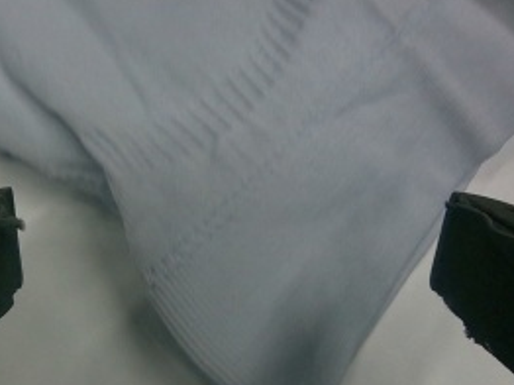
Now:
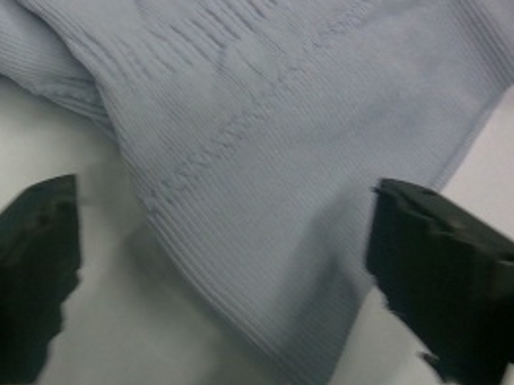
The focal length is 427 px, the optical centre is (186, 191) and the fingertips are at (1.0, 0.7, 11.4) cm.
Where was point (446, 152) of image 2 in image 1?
[423, 225]
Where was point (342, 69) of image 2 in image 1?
[323, 154]
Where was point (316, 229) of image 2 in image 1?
[301, 302]
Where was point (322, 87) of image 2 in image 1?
[305, 170]
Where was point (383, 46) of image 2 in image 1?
[360, 131]
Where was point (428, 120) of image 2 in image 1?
[405, 196]
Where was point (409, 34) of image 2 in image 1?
[384, 119]
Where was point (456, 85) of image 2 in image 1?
[430, 163]
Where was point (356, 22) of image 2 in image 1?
[335, 111]
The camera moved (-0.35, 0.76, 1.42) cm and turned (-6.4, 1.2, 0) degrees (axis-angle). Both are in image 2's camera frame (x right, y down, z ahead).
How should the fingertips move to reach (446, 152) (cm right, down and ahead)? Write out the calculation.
Match in image 1: (423, 225)
Lens distortion: small
With the camera's turn undone = (423, 225) rotated by (6.4, -1.2, 0) degrees = (411, 177)
Parallax in x = 411 - 446 = -35 px
Pixels from centre = 411 - 186 = 225 px
Depth = (focal length * move right - pixels from centre * move ahead) / parallax = (427 * (-0.35) - 225 * 1.42) / (-35) = (-149.45 - 319.5) / (-35) = -468.95 / (-35) = 13.4 cm
Right of the camera = (x - centre x) * depth / focal length = (446 - 186) * 13.4 / 427 = 8.2 cm
Down from the camera = (y - centre y) * depth / focal length = (152 - 191) * 13.4 / 427 = -1.2 cm
Offset = (right, down, depth) - fingertips = (8.2, -1.2, 13.4) - (1.0, 0.7, 11.4) = (7.2, -1.9, 2.0) cm
Between the fingers? no
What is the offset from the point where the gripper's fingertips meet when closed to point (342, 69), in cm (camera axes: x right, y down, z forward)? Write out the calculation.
Match in image 1: (323, 154)
Lens distortion: small
With the camera's turn undone = (323, 154) rotated by (6.4, -1.2, 0) degrees = (315, 106)
Parallax in y = 106 - 69 = 37 px
Pixels from centre = 106 - 191 = -85 px
Depth = (focal length * move down - pixels from centre * move ahead) / parallax = (427 * 0.76 - (-85) * 1.42) / 37 = (324.52 - (-120.7)) / 37 = 445.22 / 37 = 12.0 cm
Right of the camera = (x - centre x) * depth / focal length = (342 - 186) * 12.0 / 427 = 4.4 cm
Down from the camera = (y - centre y) * depth / focal length = (69 - 191) * 12.0 / 427 = -3.4 cm
Offset = (right, down, depth) - fingertips = (4.4, -3.4, 12.0) - (1.0, 0.7, 11.4) = (3.4, -4.1, 0.6) cm
Between the fingers? no
